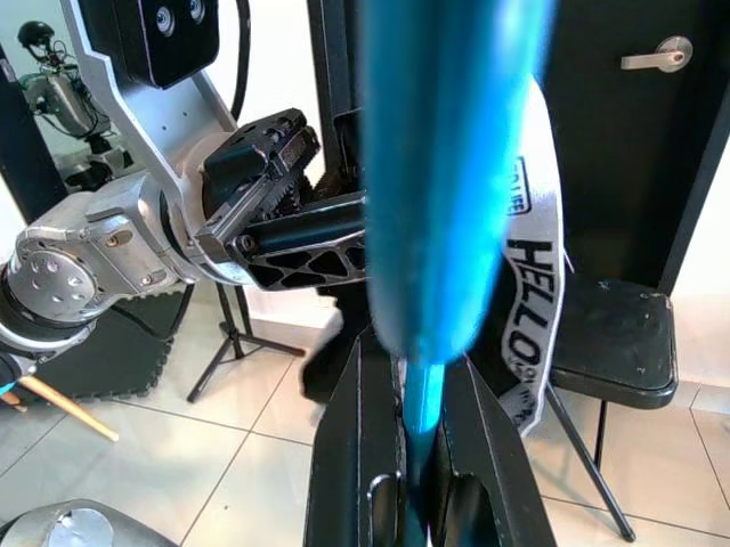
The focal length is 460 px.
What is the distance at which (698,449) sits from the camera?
1013mm

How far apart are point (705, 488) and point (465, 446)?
120.3cm

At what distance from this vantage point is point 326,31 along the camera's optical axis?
3.100 ft

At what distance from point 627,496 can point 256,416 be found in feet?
2.80

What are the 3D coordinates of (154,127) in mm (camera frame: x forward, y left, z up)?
(159, 73, 47)

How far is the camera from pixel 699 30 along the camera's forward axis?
829 millimetres

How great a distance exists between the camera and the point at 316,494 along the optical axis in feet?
0.21

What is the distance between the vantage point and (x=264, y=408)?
3.865ft

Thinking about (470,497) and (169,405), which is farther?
(169,405)

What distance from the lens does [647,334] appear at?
856mm

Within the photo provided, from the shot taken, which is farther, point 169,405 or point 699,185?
point 169,405

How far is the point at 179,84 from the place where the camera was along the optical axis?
0.17 metres

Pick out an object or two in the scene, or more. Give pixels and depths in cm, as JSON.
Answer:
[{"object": "blue bar", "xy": [444, 171], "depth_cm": 5.2}]

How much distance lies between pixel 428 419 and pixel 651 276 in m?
1.12

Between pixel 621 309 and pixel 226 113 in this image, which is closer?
pixel 226 113

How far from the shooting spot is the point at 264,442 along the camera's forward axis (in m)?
1.10

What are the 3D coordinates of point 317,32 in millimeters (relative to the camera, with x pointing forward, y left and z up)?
(934, 96, 471)

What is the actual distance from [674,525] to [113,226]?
1136 millimetres
